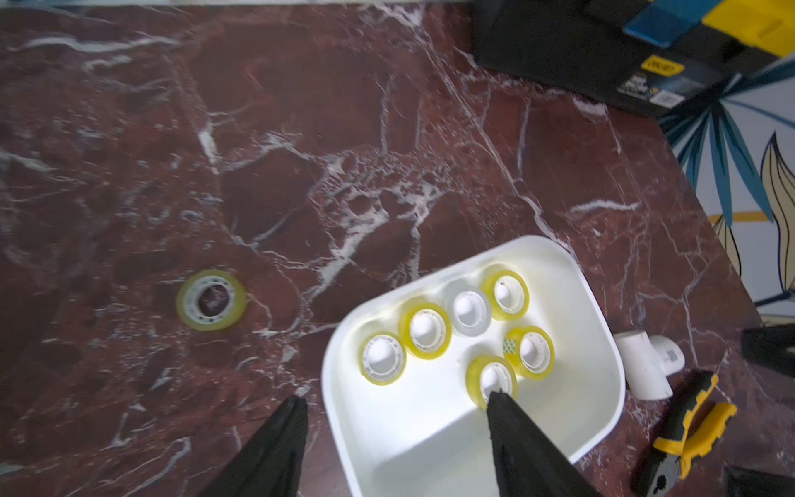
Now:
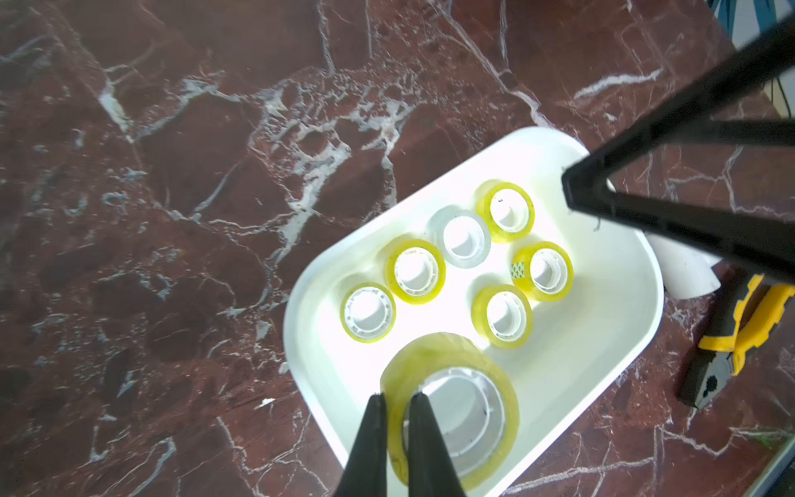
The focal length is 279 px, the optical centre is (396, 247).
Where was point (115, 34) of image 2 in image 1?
[224, 88]
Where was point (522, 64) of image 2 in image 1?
[532, 177]
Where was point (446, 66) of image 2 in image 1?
[473, 166]
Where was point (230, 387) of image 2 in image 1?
[250, 401]
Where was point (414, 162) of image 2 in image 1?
[437, 237]
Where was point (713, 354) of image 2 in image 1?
[664, 455]
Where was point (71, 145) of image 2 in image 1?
[167, 166]
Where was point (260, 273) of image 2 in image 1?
[296, 304]
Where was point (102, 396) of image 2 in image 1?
[138, 387]
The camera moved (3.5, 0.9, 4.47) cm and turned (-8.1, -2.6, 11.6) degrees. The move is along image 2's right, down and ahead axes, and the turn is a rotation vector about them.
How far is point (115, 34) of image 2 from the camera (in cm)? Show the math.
Same point in image 1: (224, 88)
Lens distortion: small, but non-square pixels can throw off triangulation
Depth by eye ≈ 22.8 cm
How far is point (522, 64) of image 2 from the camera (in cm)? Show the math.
Same point in image 1: (532, 177)
Lens distortion: small, but non-square pixels can throw off triangulation
Depth by eye ≈ 29.1 cm
